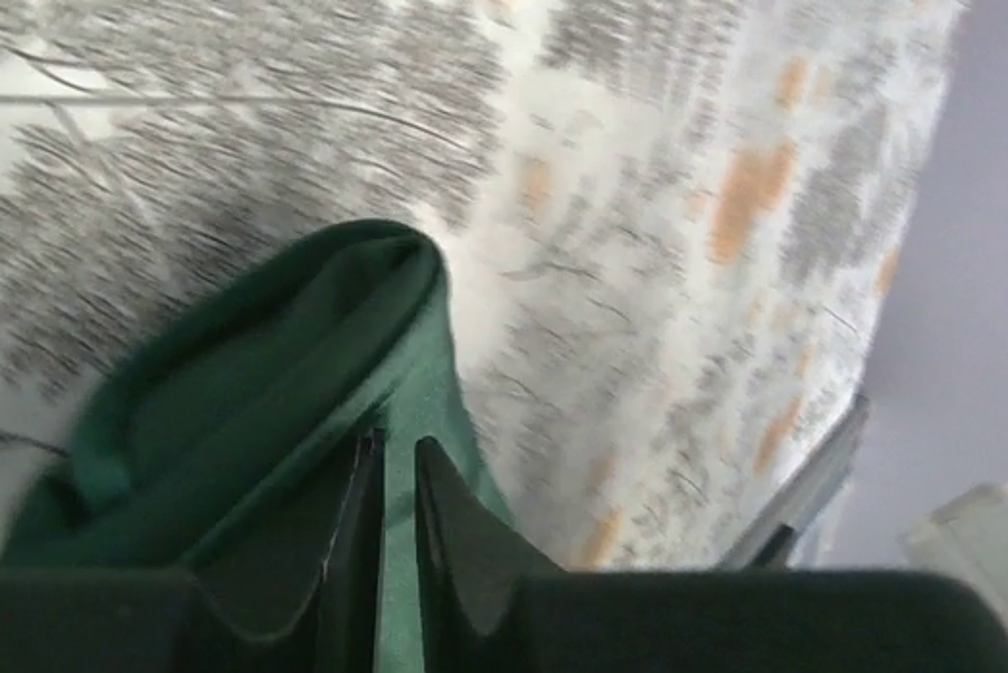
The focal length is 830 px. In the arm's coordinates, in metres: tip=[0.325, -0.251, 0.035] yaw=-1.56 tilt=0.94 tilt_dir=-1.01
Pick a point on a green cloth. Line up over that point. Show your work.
Green cloth: pixel (307, 359)
Going straight down, the gripper lands at: (293, 398)
Error right in the picture ≈ -0.015 m
Error up in the picture ≈ 0.020 m
Picture right, in the arm's axes = (cos(yaw), sin(yaw)) = (cos(-1.56), sin(-1.56)) = (0.011, -1.000)
Picture up, in the arm's axes = (-sin(yaw), cos(yaw)) = (1.000, 0.011)
Move = error right × picture right + error up × picture up = -0.015 × (0.011, -1.000) + 0.020 × (1.000, 0.011) = (0.020, 0.015) m
Target = tip + move = (0.325, -0.251) + (0.020, 0.015) = (0.345, -0.236) m
Distance to move = √(0.020² + 0.015²) = 0.025 m
Lined up to begin with (within 0.02 m)? 0.025 ≥ 0.02, so no
